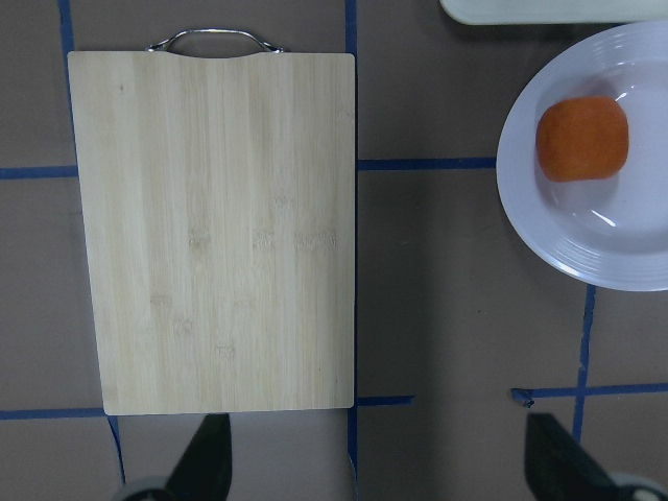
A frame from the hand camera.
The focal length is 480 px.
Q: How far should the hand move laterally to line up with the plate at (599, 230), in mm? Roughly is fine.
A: 240 to the right
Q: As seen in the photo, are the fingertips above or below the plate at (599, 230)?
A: below
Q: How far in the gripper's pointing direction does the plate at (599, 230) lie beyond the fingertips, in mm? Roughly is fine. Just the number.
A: 318
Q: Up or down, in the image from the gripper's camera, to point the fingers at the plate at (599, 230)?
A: up
